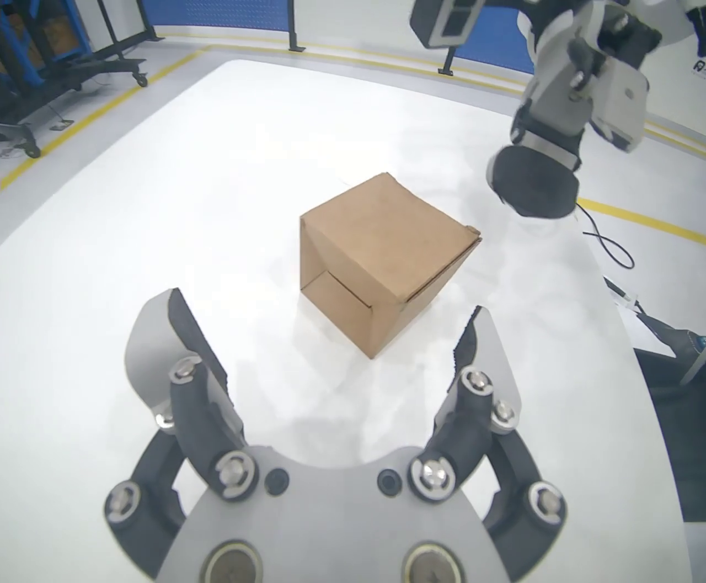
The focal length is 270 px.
distance camera the table @ <164, 194>
(in centimetres)
=> From the lens, the table @ <164, 194> is about 27 centimeters away.
What distance separates the carton @ <386, 255> from the camera, in centimetres?
=> Looking through the camera, the carton @ <386, 255> is about 15 centimeters away.
Give me the depth of the spot at <104, 194>. (in centimetres)
=> From where the picture was taken, the spot at <104, 194> is about 26 centimeters away.
Is it the case that the spot at <432, 462> is closer to the camera than the spot at <557, 348>?
=> yes
Would the spot at <119, 109> be more than 80 centimeters from the camera in this shot?
=> yes
In terms of depth, which comes first from the camera: the spot at <547, 430> or the spot at <379, 90>?
=> Comparing the spot at <547, 430> with the spot at <379, 90>, the nearer to the camera is the spot at <547, 430>.
what depth is the spot at <67, 322> at
(in centimetres)
=> Along the camera's viewing axis, the spot at <67, 322> is 18 centimeters out.
